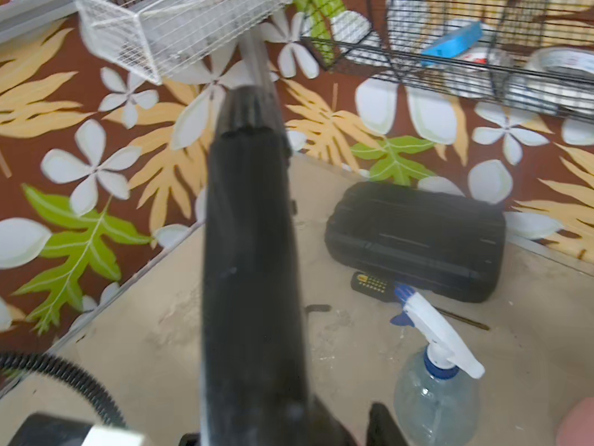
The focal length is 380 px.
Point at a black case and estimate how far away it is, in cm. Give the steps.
Pixel: (419, 238)
Edges: (334, 210), (501, 260)
Size in pixels = sqrt((501 - 334)**2 + (260 - 210)**2) = 174 px
Actual size ~ 24.1 cm
Distance = focal length * actual size / size in pixels = 380 * 24.1 / 174 = 52.6 cm
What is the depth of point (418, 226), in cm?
55.0
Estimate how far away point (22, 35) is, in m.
0.486
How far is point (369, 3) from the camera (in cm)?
52.8
